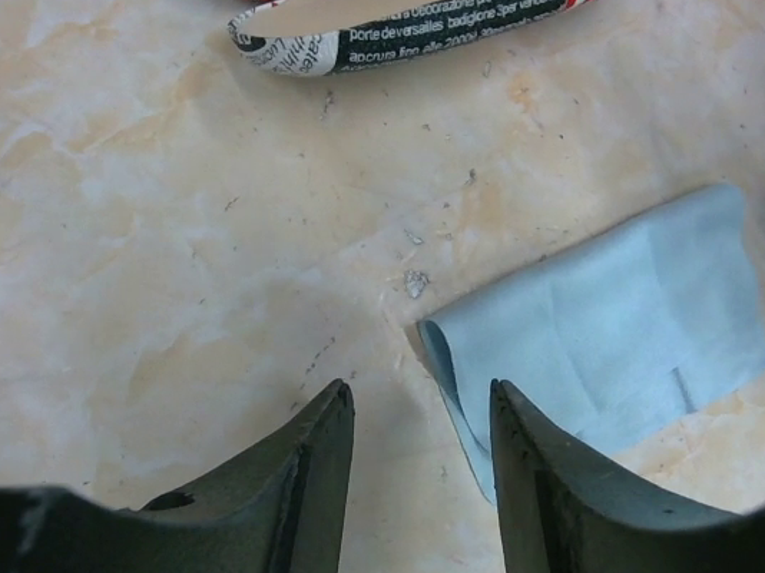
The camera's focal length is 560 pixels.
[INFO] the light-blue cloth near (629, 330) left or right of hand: right
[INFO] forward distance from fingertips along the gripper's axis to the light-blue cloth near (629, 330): 1.8 in
